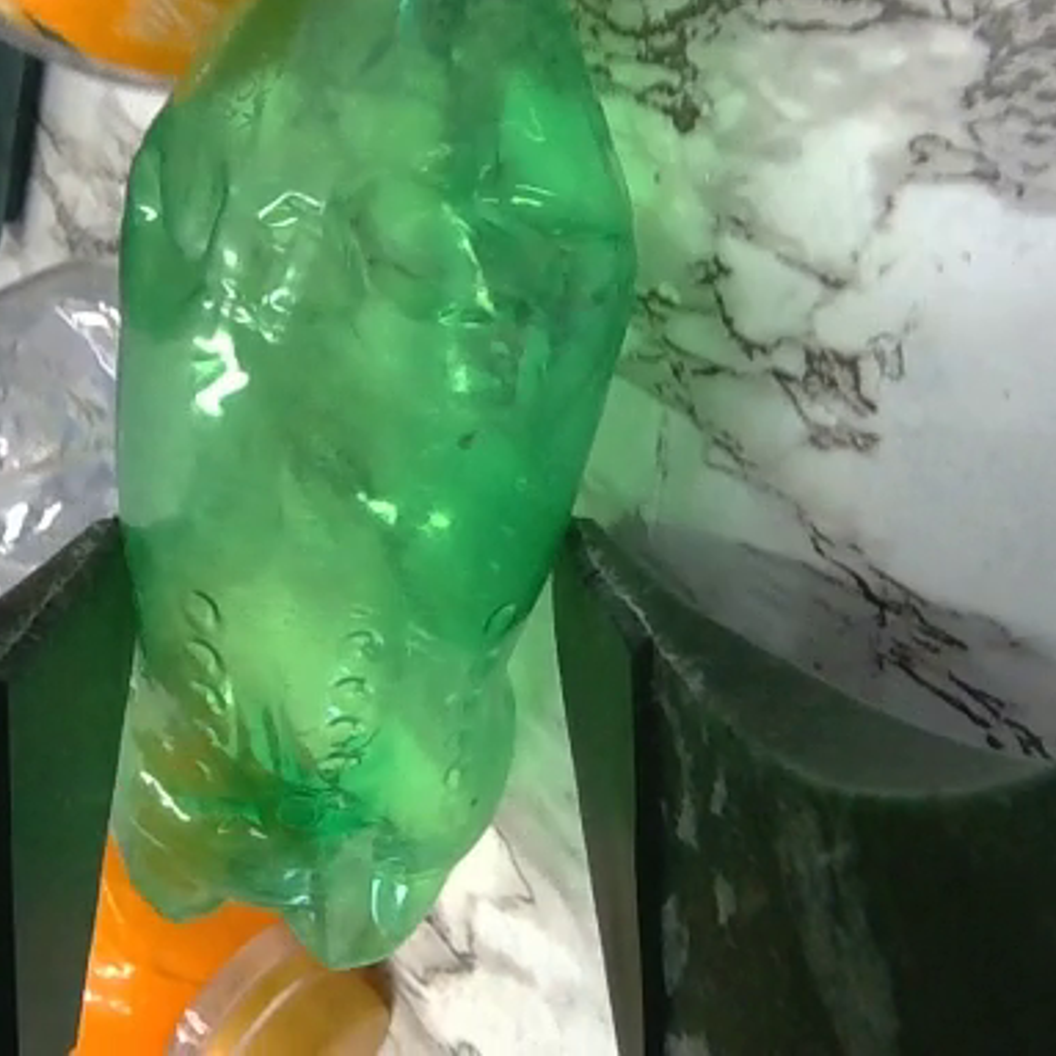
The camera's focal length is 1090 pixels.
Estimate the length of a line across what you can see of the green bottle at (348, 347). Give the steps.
True size ≈ 5.6 cm
Edges: (123, 343), (617, 352)
Size in pixels = √((617 - 123)² + (352 - 343)²) = 494 px
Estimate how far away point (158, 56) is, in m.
0.143
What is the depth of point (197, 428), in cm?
11.8
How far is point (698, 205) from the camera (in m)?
0.128
